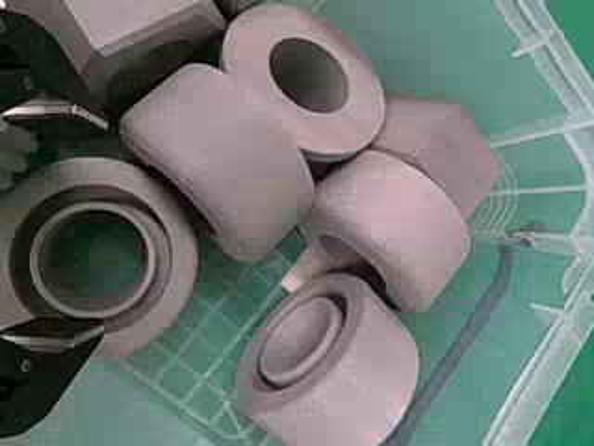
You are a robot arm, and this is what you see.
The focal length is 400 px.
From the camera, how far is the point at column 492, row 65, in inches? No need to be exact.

~8 inches.

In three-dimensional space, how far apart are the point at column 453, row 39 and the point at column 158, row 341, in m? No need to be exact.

~0.24 meters.

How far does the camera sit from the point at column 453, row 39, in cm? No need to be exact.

~21 centimeters.

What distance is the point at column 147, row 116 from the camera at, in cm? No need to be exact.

~17 centimeters.

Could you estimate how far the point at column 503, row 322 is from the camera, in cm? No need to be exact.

~21 centimeters.

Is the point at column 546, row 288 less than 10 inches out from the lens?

Yep.

